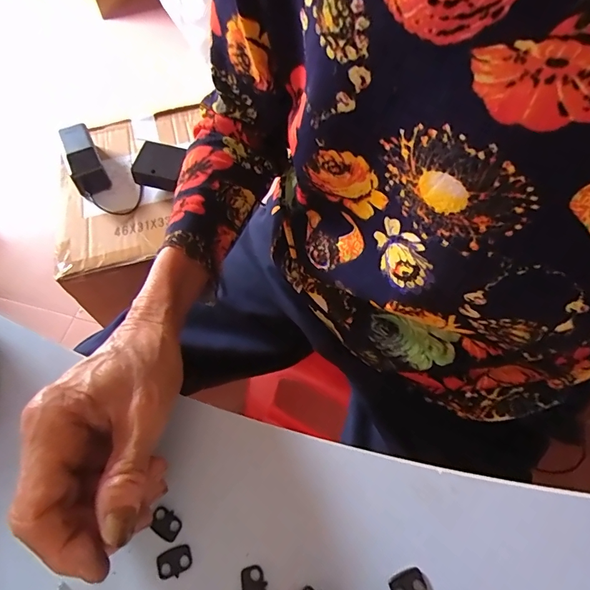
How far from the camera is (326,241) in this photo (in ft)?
1.094

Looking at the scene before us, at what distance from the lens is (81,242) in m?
0.603

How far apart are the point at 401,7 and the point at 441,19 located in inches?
0.74

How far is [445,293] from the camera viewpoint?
0.256m

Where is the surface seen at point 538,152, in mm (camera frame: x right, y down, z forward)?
(105, -63, 174)

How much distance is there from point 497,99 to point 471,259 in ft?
0.289

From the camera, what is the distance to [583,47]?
0.457ft

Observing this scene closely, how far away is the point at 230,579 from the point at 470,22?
28.6 centimetres

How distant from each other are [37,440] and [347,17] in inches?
9.65

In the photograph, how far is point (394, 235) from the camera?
26.5cm

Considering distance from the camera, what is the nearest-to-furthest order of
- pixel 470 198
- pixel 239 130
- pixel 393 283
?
pixel 470 198 → pixel 393 283 → pixel 239 130

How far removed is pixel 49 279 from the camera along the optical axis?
5.270 ft

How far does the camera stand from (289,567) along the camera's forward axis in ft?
0.761

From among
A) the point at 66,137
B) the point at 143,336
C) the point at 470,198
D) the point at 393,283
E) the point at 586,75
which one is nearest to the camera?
the point at 586,75

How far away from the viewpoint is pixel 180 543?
0.234 metres

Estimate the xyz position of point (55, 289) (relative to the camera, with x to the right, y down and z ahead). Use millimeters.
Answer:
(-983, -28, 1602)

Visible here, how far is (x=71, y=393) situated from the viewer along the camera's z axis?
0.652ft

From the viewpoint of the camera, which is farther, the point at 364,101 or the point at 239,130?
the point at 239,130

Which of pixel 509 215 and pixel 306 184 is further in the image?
pixel 306 184

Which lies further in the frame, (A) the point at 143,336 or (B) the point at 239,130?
(B) the point at 239,130

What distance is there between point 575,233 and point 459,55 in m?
0.106

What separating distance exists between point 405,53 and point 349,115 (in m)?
0.050

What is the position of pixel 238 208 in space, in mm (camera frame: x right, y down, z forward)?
(-50, -76, 338)
